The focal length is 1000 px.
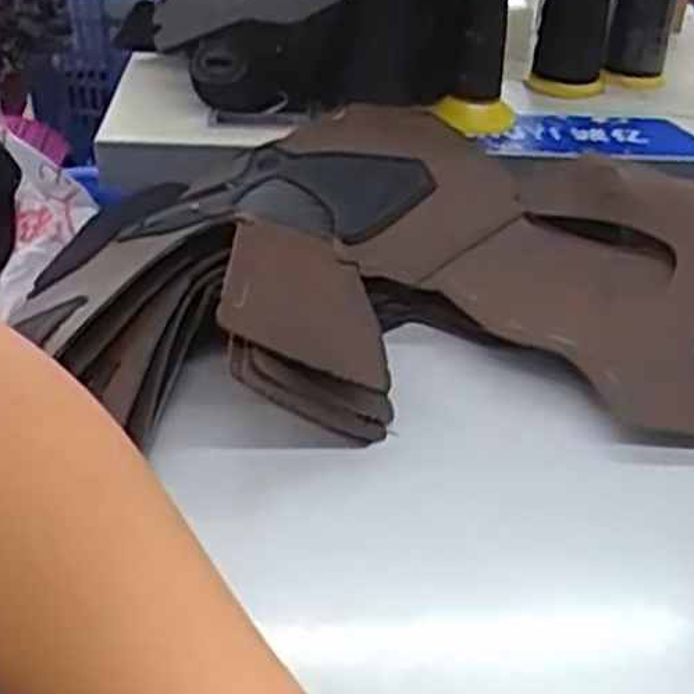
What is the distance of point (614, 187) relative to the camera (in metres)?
0.544

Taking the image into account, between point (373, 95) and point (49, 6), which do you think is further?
point (49, 6)

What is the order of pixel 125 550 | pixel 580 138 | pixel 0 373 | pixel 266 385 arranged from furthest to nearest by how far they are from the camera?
1. pixel 580 138
2. pixel 266 385
3. pixel 0 373
4. pixel 125 550

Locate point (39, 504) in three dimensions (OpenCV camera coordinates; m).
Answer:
(-0.091, 0.047, 0.298)

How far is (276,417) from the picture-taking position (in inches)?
18.37

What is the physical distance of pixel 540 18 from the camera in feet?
2.661

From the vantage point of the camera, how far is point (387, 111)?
62.8 cm

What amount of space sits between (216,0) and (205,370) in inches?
13.57

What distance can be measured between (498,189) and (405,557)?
224 millimetres

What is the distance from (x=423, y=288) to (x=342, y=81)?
207 mm

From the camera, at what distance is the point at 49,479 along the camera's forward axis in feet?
0.991

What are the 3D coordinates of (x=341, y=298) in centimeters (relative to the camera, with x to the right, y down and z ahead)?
(-0.2, -2.2, 46.4)

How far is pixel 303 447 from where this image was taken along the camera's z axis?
1.478 ft

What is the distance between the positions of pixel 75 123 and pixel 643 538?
1.415 metres

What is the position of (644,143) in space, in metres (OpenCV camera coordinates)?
(0.210, -0.143, 0.701)

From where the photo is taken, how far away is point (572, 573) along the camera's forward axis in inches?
17.98

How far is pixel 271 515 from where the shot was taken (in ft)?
1.522

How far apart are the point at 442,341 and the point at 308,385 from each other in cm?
10.4

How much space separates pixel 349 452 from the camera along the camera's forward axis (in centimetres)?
45.2

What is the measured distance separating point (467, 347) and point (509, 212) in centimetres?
10.0

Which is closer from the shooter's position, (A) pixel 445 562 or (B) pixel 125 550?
(B) pixel 125 550

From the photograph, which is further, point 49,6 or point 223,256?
point 49,6

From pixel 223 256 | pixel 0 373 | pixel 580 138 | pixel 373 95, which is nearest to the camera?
pixel 0 373
